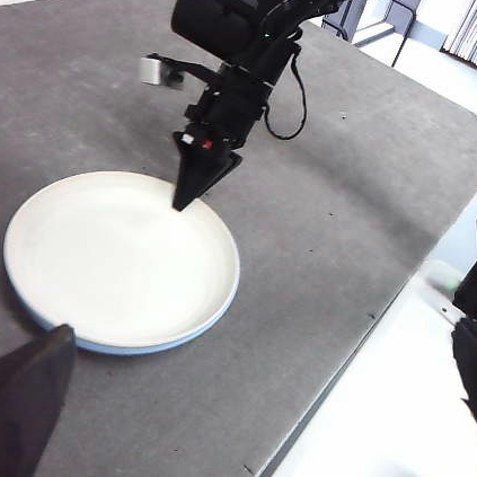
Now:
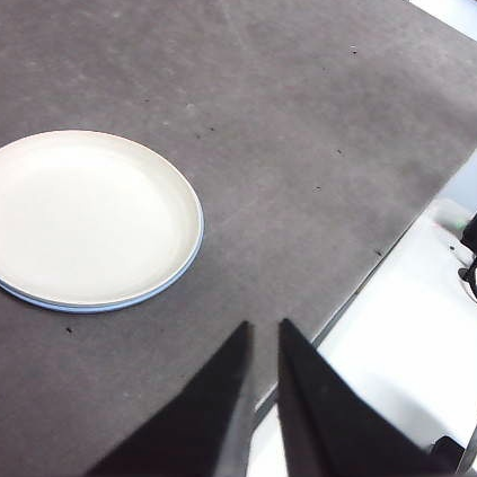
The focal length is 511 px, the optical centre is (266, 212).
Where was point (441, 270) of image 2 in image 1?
[433, 332]
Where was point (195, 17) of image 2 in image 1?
[191, 87]
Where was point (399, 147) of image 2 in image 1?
[389, 209]
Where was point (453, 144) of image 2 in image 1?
[442, 206]
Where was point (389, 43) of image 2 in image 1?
[376, 108]
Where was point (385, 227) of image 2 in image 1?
[377, 289]
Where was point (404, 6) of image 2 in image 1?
[389, 73]
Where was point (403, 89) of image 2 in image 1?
[391, 152]
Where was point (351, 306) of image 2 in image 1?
[345, 371]
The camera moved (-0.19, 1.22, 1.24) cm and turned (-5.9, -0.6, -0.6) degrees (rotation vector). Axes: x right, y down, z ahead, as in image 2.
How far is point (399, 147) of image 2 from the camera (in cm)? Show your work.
In image 1: (389, 209)
Lens distortion: small
Corrected for the turn = (389, 209) rotated by (5.9, 0.6, 0.6) degrees = (396, 157)
Shift in y = 157 − 147 = 10 px
Pixels from centre = 157 − 212 = -55 px
Depth = (focal length × move down − pixels from centre × move ahead) ÷ shift = (511 × 1.22 − (-55) × 1.24) ÷ 10 = (623.42 − (-68.2)) ÷ 10 = 691.62 ÷ 10 = 69.2 cm
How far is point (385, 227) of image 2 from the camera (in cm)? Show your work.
In image 1: (377, 289)
Lens distortion: small
Corrected for the turn = (377, 289) rotated by (5.9, 0.6, 0.6) degrees = (381, 237)
Shift in y = 237 − 227 = 10 px
Pixels from centre = 237 − 212 = 25 px
Depth = (focal length × move down − pixels from centre × move ahead) ÷ shift = (511 × 1.22 − 25 × 1.24) ÷ 10 = (623.42 − 31) ÷ 10 = 592.42 ÷ 10 = 59.2 cm
